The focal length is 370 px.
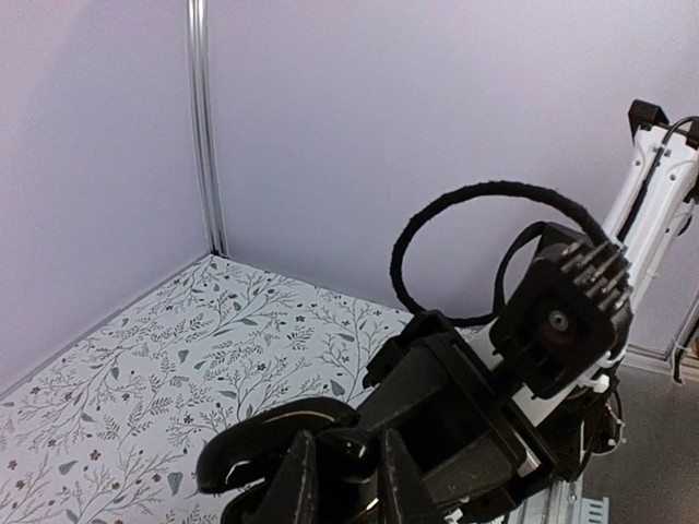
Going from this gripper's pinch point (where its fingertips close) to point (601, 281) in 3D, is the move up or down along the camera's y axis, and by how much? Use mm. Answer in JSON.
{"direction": "up", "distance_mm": 45}

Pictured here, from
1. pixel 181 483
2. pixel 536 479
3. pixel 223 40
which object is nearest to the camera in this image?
pixel 536 479

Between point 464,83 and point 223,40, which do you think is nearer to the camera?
point 464,83

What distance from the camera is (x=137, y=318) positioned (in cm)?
61.5

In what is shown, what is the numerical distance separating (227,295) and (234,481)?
0.63 metres

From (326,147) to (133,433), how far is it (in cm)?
56.2

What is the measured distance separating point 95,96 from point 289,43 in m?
0.36

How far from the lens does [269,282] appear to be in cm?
73.8

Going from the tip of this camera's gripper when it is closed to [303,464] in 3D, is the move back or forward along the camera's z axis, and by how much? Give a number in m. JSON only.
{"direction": "back", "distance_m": 0.020}

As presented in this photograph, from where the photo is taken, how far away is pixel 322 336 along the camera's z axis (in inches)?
23.53

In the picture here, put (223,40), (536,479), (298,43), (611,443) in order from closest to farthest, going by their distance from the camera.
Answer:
(536,479) < (611,443) < (298,43) < (223,40)

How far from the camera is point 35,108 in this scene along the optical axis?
1.346 feet

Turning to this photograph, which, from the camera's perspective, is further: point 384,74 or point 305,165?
point 305,165

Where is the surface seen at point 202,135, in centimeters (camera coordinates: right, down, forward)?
(-31.7, -26.7, 75.1)

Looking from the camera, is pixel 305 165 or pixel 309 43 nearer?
pixel 309 43

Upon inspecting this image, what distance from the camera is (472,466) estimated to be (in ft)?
0.38

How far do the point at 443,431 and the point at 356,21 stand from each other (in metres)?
0.61

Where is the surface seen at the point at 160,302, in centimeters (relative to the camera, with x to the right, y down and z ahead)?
(-36.3, 8.9, 66.1)

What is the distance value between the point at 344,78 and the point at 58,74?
48.9 centimetres

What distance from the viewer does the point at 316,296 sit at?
697 mm

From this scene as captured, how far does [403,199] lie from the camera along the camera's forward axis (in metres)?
0.64

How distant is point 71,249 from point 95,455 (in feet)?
1.17

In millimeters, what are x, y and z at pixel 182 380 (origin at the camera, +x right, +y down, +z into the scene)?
(-242, 182, 495)

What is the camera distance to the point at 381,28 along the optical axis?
0.52 m

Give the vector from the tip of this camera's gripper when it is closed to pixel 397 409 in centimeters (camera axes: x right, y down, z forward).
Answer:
(1.8, 0.4, 3.4)

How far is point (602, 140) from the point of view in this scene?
44.7cm

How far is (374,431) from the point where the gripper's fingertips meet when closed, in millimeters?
30
